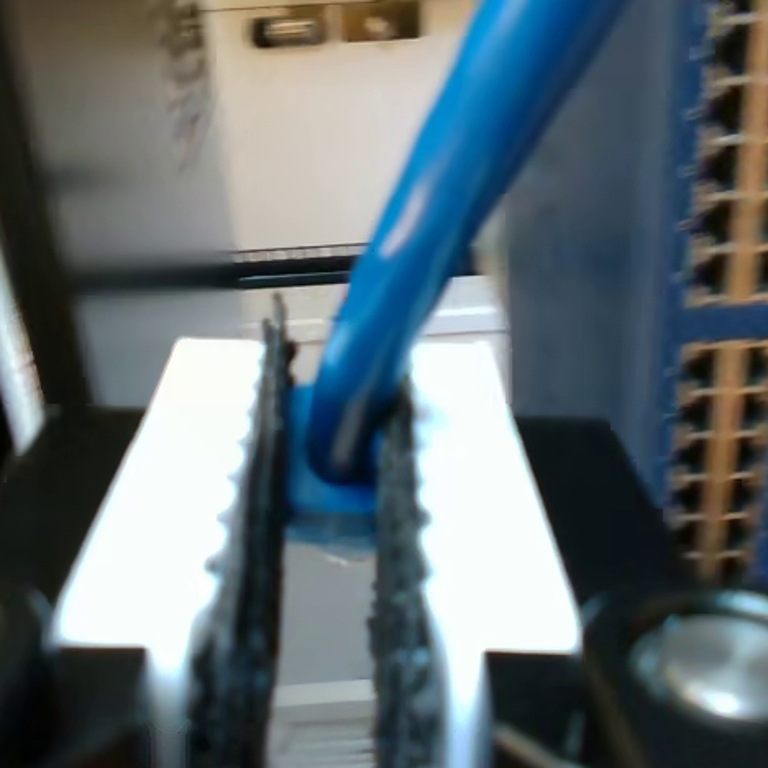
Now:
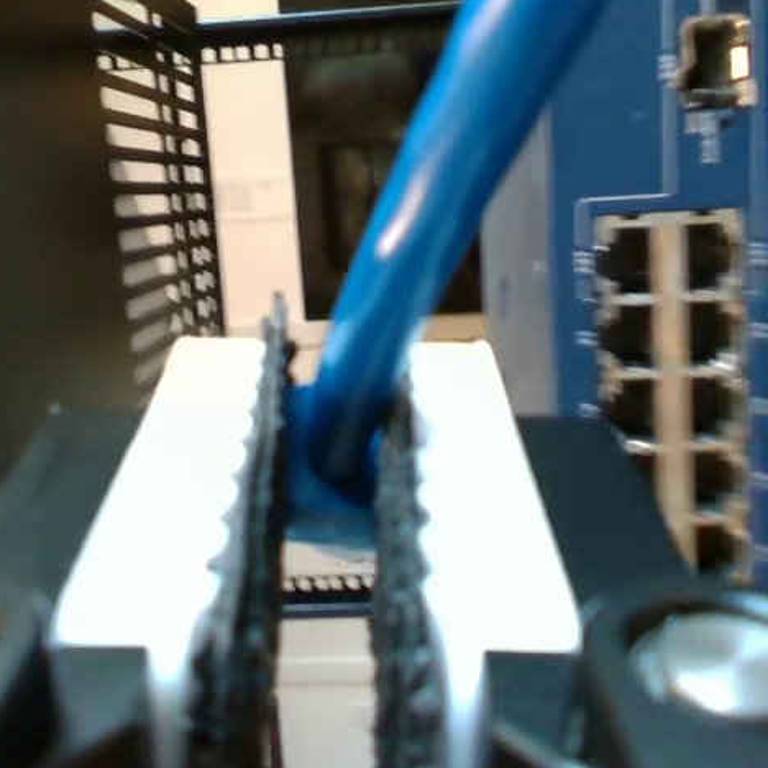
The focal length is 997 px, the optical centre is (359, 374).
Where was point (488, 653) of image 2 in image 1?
on the gripper
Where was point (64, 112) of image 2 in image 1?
out of view
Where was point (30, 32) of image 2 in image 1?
out of view
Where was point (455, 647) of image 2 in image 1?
on the gripper
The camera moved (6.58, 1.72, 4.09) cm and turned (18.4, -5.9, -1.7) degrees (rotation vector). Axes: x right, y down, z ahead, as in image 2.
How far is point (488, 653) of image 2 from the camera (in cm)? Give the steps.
In image 1: it moves with the camera, so can't triangulate
Estimated depth ~ 6.3 cm
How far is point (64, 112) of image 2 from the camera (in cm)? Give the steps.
In image 1: out of view, so can't triangulate
Estimated depth ~ 37.0 cm
